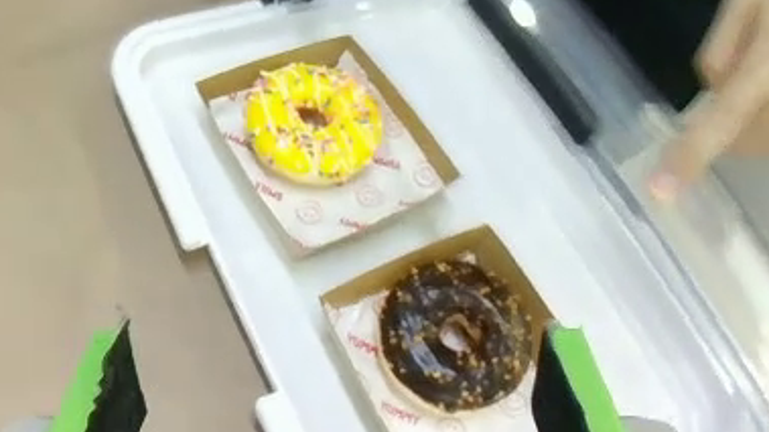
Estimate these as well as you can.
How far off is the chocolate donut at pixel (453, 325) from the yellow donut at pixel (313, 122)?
164 mm
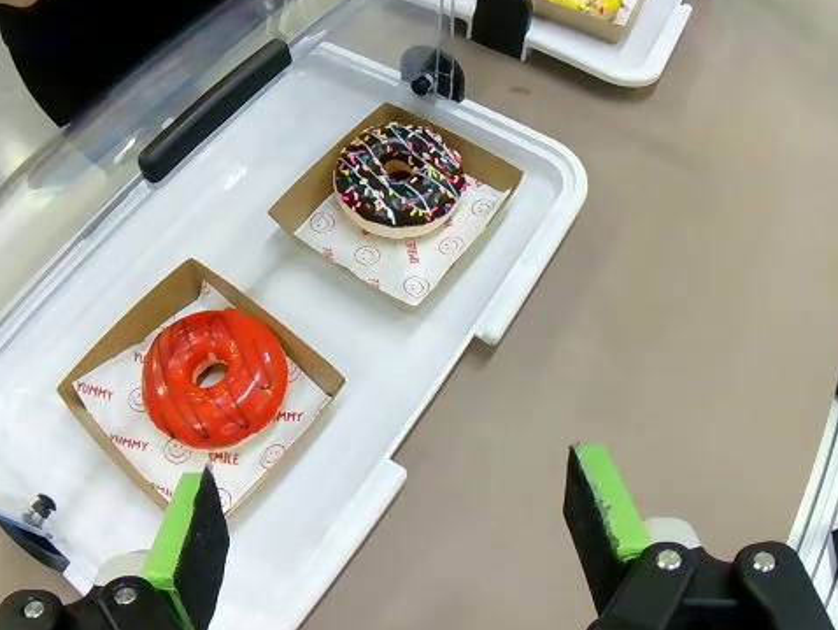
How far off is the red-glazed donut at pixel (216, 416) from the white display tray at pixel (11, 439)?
162 mm
